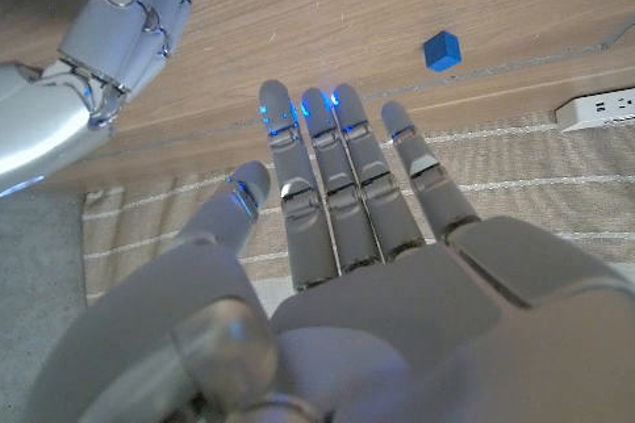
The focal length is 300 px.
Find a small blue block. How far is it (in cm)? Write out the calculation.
Pixel: (442, 50)
Edges: (424, 54), (459, 48)
Size in the image = sqrt((459 - 424)^2 + (54 - 48)^2) = 36 px
Actual size: about 3.4 cm
Distance = focal length * actual size / size in the image = 300 * 3.4 / 36 = 28.3 cm
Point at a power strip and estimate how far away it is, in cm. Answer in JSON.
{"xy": [608, 105], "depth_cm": 51.7}
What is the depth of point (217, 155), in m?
0.653
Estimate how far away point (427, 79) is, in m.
0.393
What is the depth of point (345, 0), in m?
0.236
